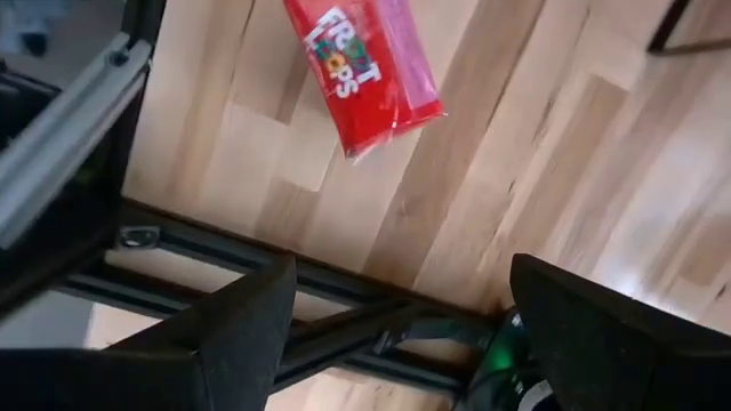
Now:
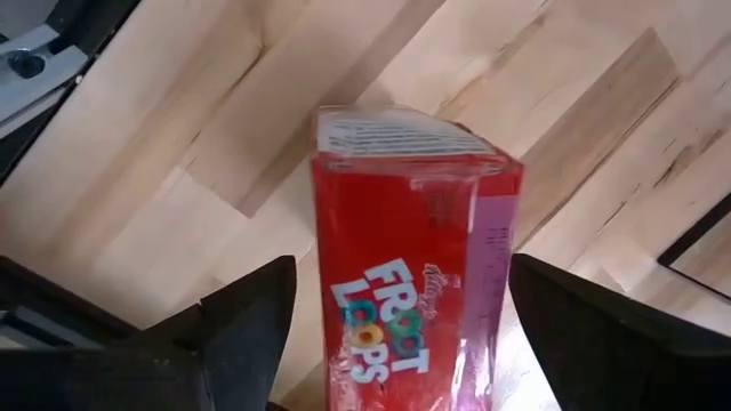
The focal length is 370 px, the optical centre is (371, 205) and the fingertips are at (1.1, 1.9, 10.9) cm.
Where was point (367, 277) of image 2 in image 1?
[320, 24]
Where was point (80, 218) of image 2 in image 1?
[181, 162]
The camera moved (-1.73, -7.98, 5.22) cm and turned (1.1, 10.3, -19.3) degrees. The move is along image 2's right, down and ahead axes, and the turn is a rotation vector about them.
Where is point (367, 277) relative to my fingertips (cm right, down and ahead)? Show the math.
In image 1: (320, 24)
Lens distortion: small
With the camera's turn undone = (320, 24) rotated by (-1.1, -10.3, 19.3) degrees = (316, 10)
Parallax in y = 10 − 277 = -267 px
Pixels from centre = 10 − 205 = -195 px
Depth = (focal length × move down − pixels from centre × move ahead) / parallax = (370 × (-7.98) − (-195) × 5.22) / (-267) = (-2952.6 − (-1017.9)) / (-267) = -1934.7 / (-267) = 7.2 cm
Right of the camera = (x − centre x) × depth / focal length = (367 − 371) × 7.2 / 370 = -0.1 cm
Down from the camera = (y − centre y) × depth / focal length = (277 − 205) × 7.2 / 370 = 1.4 cm
Offset = (right, down, depth) − fingertips = (-0.1, 1.4, 7.2) − (1.1, 1.9, 10.9) = (-1.2, -0.5, -3.7) cm
Between the fingers? maybe
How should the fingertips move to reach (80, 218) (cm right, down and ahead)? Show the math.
In image 1: (181, 162)
Lens distortion: small
With the camera's turn undone = (181, 162) rotated by (-1.1, -10.3, 19.3) degrees = (118, 86)
Parallax in y = 86 − 218 = -132 px
Pixels from centre = 86 − 205 = -119 px
Depth = (focal length × move down − pixels from centre × move ahead) / parallax = (370 × (-7.98) − (-119) × 5.22) / (-132) = (-2952.6 − (-621.18)) / (-132) = -2331.42 / (-132) = 17.7 cm
Right of the camera ≈ -14.1 cm
Down from the camera ≈ 0.6 cm
Offset = (right, down, depth) − fingertips = (-14.1, 0.6, 17.7) − (1.1, 1.9, 10.9) = (-15.2, -1.3, 6.8) cm
Between the fingers? no
